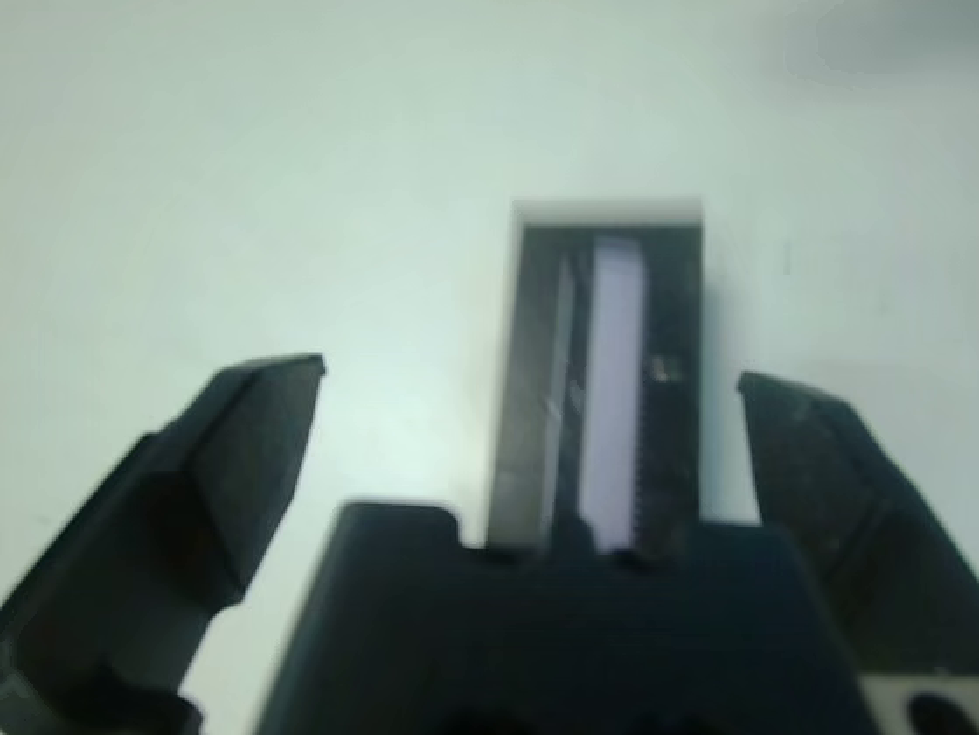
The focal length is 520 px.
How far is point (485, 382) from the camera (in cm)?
17.7
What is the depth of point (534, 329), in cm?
15.6
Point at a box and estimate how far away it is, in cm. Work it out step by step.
Pixel: (604, 364)
Edge pixels: (506, 387), (698, 390)
Size in pixels = √((698 - 506)² + (390 - 387)²) = 192 px
Real size ≈ 5.4 cm
Distance = focal length · real size / size in pixels = 520 · 5.4 / 192 = 14.6 cm
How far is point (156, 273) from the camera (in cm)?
21.5
